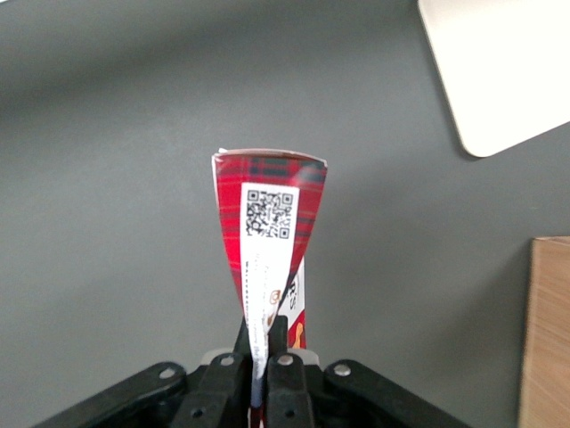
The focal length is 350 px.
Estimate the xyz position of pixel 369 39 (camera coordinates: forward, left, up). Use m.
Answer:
(0.483, -0.115, 0.251)

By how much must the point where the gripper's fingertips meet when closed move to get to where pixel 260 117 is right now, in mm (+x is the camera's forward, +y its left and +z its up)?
(323, 26, 195)

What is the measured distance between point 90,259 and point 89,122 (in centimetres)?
19.3

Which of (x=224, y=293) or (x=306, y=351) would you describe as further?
(x=224, y=293)

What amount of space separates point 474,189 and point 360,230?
189 mm

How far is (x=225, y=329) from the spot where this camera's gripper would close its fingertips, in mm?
395

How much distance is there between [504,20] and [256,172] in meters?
0.56

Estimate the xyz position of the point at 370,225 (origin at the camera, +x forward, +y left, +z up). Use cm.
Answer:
(52.5, -12.7, -1.0)

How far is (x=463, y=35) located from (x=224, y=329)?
55.8 cm

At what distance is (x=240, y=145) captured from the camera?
48.9cm

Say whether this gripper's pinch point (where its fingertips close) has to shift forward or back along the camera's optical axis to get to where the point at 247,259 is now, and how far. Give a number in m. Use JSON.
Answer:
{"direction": "back", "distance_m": 0.046}

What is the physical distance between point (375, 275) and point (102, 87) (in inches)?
18.67

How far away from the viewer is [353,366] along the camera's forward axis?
0.11 m

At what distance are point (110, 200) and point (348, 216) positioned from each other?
1.127 ft

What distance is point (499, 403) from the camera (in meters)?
0.59

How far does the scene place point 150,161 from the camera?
0.48 meters

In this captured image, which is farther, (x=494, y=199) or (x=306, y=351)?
(x=494, y=199)

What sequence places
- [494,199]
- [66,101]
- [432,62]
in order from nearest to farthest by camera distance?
[66,101]
[432,62]
[494,199]

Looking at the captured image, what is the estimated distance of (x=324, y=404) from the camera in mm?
107

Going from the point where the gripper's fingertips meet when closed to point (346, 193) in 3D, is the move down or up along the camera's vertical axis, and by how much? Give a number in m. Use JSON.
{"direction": "up", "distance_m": 0.090}

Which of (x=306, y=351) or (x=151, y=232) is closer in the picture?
(x=306, y=351)

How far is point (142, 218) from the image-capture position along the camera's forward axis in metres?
0.49

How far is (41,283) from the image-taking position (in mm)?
494

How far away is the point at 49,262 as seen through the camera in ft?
1.61

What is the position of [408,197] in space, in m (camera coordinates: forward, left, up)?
(0.524, -0.183, 0.032)

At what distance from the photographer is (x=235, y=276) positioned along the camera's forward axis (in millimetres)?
120

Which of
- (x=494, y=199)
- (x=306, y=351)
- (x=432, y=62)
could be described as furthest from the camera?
(x=494, y=199)
